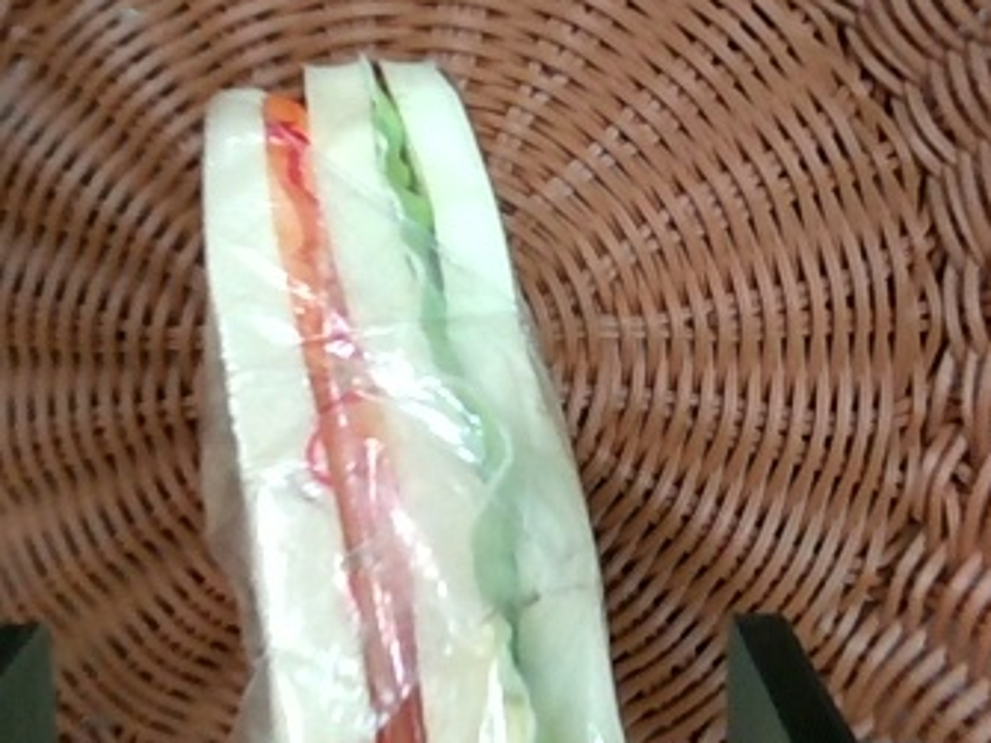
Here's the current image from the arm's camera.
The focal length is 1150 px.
(1) Which half of the frame is the better place to drop a tool that must not touch the part of the reddish-brown wicker basket at (900, 81), right or left?
Solution: Left.
(2) Going by the picture, should the reddish-brown wicker basket at (900, 81) be shifted right or left to make it less off-centre?
Solution: Left.
